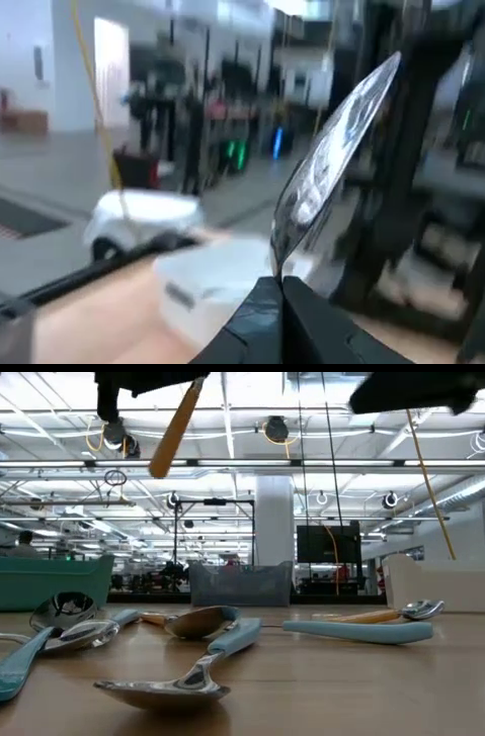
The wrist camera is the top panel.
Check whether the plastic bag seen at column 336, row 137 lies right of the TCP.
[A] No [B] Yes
[B]
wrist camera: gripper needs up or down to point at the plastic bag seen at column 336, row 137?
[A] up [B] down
[A]
